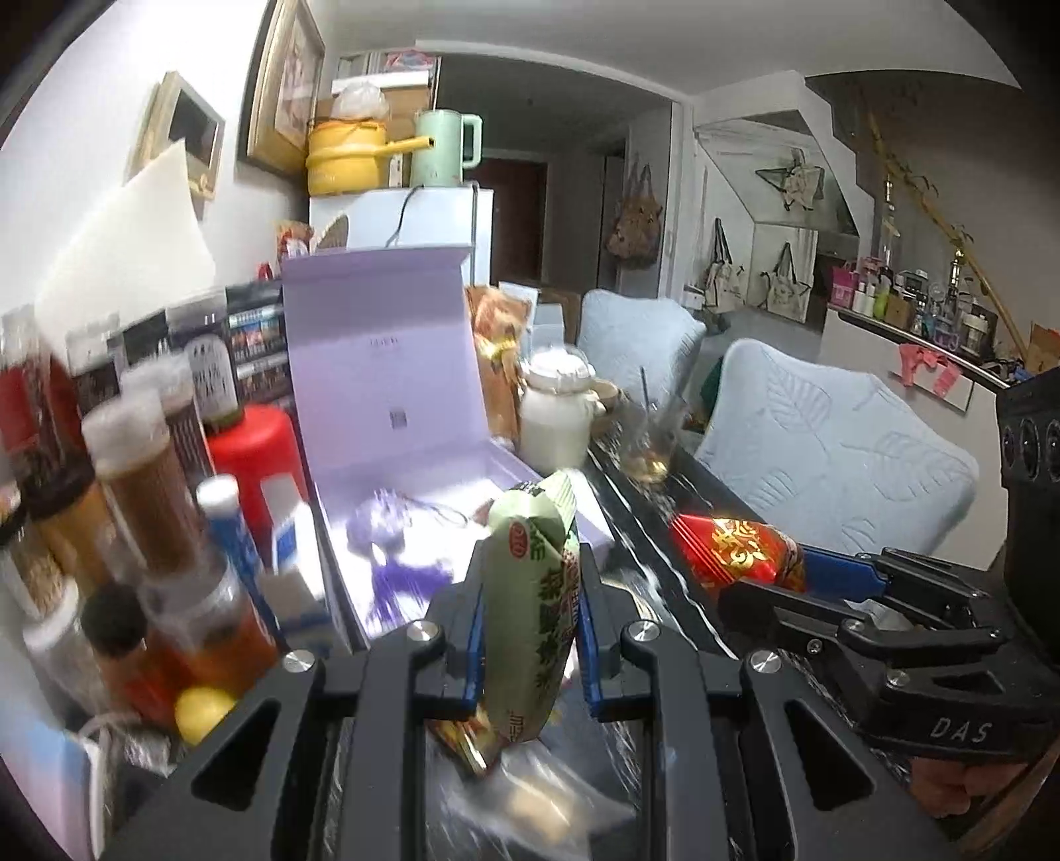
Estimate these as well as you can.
[request] If depth is the z coordinate along the optical axis, pointing away from the lens, is the depth of the box lid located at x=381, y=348 lower than that of the pale green packet located at x=531, y=566?
[reply] no
[request] Suppose the robot's fingers can barely span the pale green packet located at x=531, y=566. Would they span the box lid?
[reply] no
[request] In pixel coordinates where y counts downward from the top row, which of the pale green packet located at x=531, y=566 or the box lid has the larger y value?
[reply] the pale green packet
[request] If someone subtracted the length of the box lid from the length of the pale green packet located at x=531, y=566 and got a negative number, did they make an error?
[reply] no
